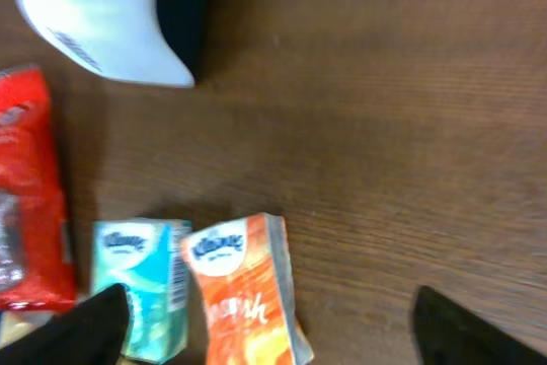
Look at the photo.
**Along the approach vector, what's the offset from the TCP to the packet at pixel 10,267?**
About 9.1cm.

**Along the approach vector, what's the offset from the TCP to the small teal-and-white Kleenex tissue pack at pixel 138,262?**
About 7.0cm.

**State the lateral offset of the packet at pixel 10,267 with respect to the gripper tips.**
Left: 16.3cm.

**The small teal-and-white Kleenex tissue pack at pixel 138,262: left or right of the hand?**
Left.

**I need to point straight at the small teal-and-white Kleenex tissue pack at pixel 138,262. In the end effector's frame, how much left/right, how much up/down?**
Left: 7.1cm, down: 4.1cm.

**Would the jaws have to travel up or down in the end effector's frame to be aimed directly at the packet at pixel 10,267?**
Down.

